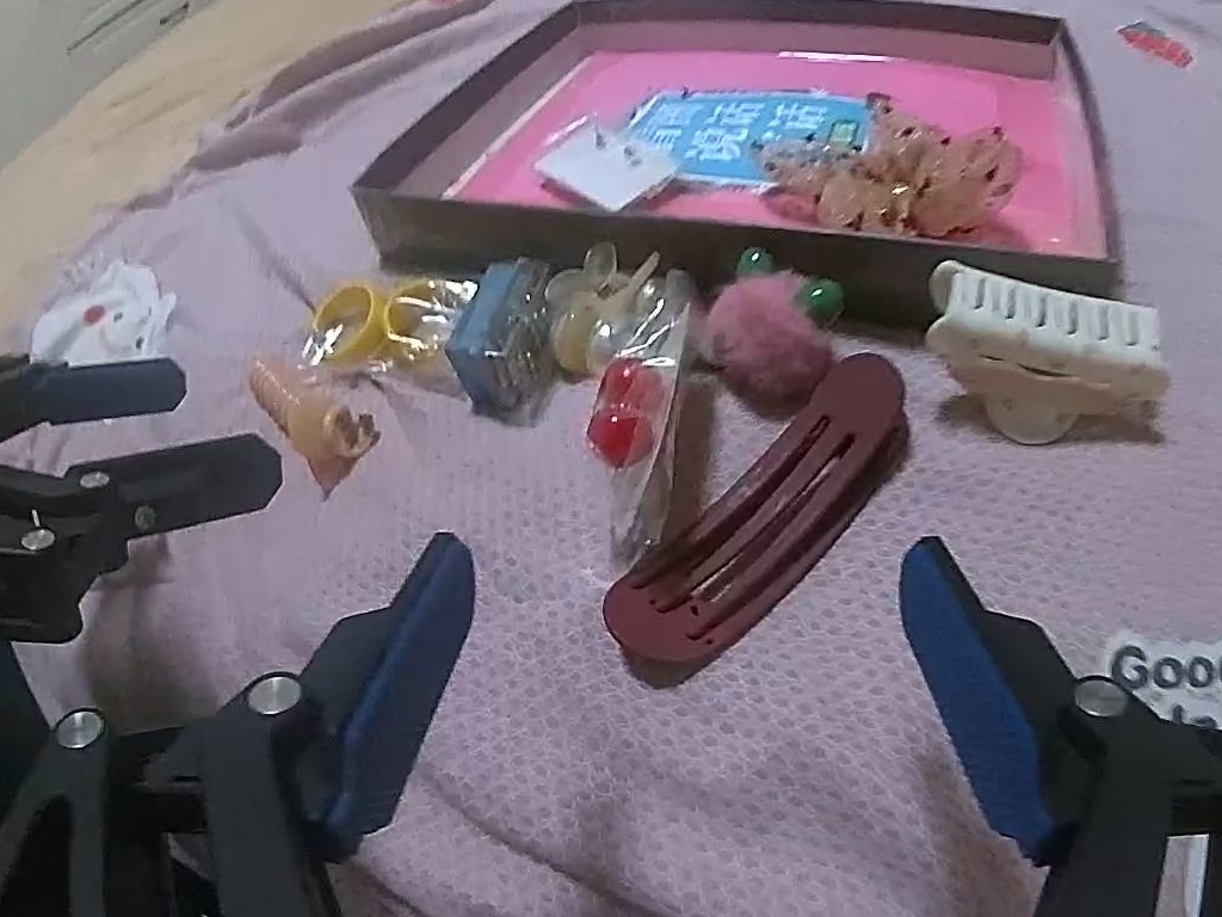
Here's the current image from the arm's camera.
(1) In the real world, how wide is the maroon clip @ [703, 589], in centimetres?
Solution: 3.1 centimetres, roughly.
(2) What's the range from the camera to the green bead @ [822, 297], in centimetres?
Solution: Approximately 21.6 centimetres.
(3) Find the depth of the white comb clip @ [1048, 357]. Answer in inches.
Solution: Looks like 7.5 inches.
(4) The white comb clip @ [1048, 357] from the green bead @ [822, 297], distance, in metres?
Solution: I'd say 0.069 metres.
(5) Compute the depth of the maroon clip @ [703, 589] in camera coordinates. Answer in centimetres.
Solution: Somewhere near 18.3 centimetres.
